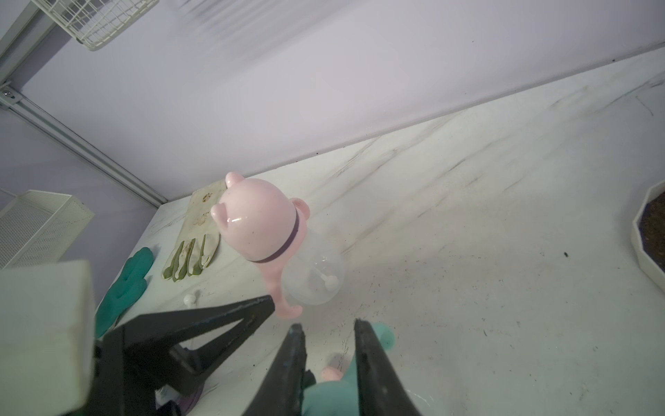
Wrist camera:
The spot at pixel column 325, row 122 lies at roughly 0.483 metres from the camera.
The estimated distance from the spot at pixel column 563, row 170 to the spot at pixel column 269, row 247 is 0.343 metres.
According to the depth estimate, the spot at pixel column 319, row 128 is 0.495 metres from the camera.
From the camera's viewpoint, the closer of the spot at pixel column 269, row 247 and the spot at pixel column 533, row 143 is the spot at pixel column 269, row 247.
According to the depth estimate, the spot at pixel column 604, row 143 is 0.271 metres from the camera.
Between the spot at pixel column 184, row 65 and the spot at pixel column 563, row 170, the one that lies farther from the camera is the spot at pixel column 184, row 65.
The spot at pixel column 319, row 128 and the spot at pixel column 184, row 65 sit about 0.269 metres from each other.
